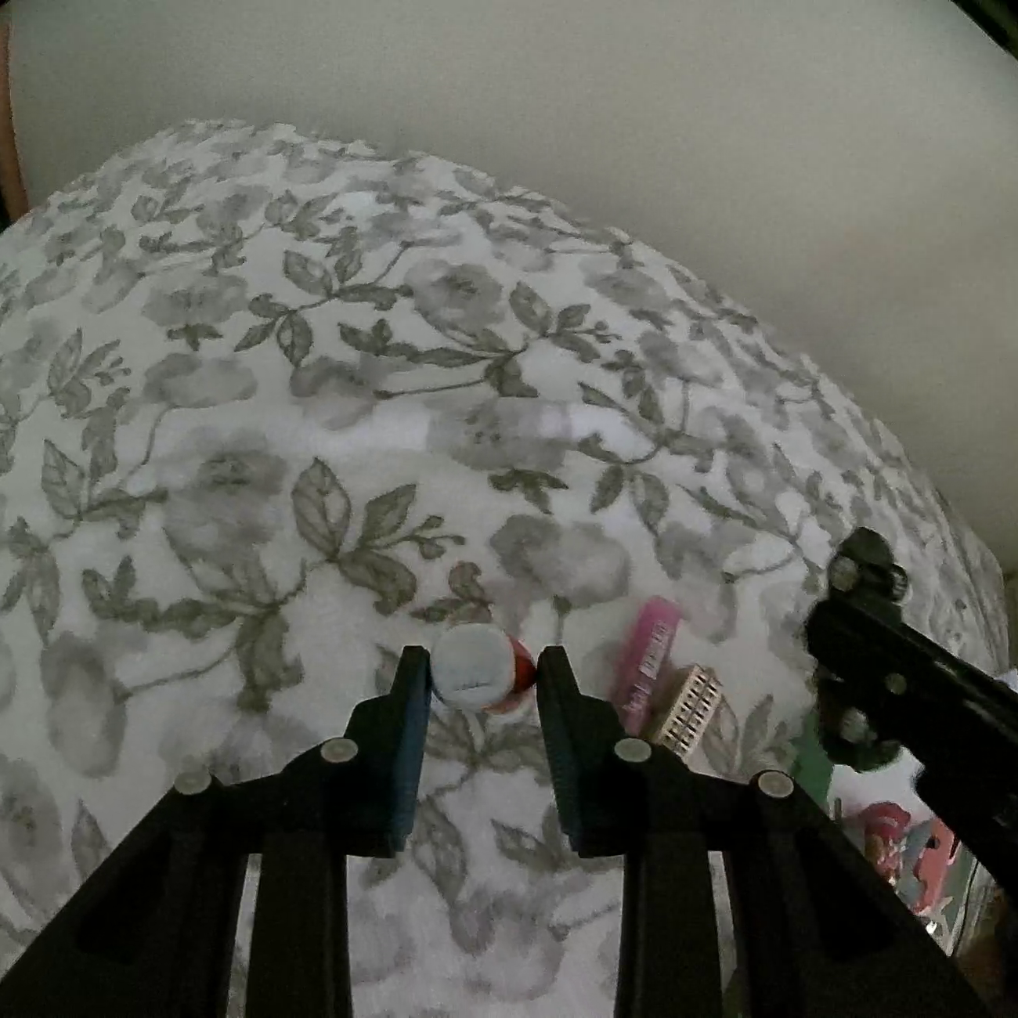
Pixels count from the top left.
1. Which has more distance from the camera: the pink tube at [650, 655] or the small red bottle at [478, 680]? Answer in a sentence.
Between the pink tube at [650, 655] and the small red bottle at [478, 680], the one that lies farther from the camera is the pink tube.
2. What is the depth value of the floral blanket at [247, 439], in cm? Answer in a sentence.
The depth of the floral blanket at [247, 439] is 20.1 cm.
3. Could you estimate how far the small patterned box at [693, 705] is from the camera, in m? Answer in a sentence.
From the lens, the small patterned box at [693, 705] is about 0.189 m away.
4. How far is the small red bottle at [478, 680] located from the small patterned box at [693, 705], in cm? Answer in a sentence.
The Euclidean distance from the small red bottle at [478, 680] to the small patterned box at [693, 705] measures 13.0 cm.
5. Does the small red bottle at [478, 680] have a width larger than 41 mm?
no
